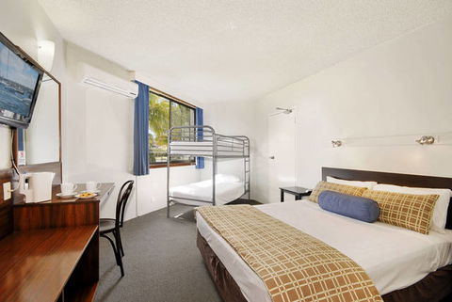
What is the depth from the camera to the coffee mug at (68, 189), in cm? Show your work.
Edge pixels: (60, 187), (77, 187)
Real span across the view ≈ 15.3 cm
Span in pixels = 77 - 60 = 17 px
Focal length ≈ 190 px
Distance from the camera = focal length * real span / span in pixels = 190 * 15.3 / 17 = 171.0 cm
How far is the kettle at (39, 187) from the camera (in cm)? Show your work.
Edge pixels: (19, 187), (52, 187)
Real span across the view ≈ 27.4 cm
Span in pixels = 52 - 19 = 33 px
Distance from the camera = focal length * real span / span in pixels = 190 * 27.4 / 33 = 157.8 cm
